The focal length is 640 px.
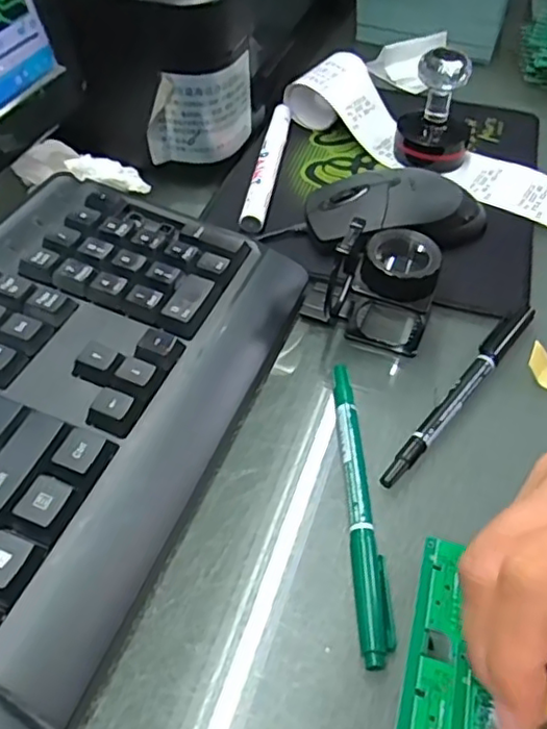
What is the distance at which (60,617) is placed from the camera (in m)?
0.24

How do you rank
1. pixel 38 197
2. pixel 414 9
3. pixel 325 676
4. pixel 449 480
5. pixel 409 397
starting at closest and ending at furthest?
pixel 325 676
pixel 449 480
pixel 409 397
pixel 38 197
pixel 414 9

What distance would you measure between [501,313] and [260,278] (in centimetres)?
13.8

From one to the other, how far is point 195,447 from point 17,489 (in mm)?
74

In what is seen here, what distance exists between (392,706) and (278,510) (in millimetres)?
87

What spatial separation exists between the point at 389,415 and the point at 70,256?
17.9 centimetres

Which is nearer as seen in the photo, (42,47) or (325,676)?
(325,676)

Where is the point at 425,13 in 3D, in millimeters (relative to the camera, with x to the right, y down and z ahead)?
(138, -320, 557)

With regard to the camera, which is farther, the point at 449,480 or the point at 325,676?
the point at 449,480

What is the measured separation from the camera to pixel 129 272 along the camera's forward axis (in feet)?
1.08

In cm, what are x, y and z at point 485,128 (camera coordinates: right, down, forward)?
(17.0, -18.9, 49.2)

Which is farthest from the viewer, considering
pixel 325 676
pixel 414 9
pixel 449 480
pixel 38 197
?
pixel 414 9

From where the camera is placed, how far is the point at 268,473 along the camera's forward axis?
292 millimetres

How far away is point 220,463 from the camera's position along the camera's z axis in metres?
0.30

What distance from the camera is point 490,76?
21.82 inches

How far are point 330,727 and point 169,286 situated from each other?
0.677 feet

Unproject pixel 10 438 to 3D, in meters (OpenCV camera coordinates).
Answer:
(-0.104, 0.029, 0.266)

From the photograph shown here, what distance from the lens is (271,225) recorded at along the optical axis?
0.40m

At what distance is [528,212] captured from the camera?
0.42 m

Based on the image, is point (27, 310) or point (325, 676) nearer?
point (325, 676)

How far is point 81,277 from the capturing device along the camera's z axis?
0.32m

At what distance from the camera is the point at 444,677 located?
21.7 cm

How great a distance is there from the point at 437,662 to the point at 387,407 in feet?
0.41
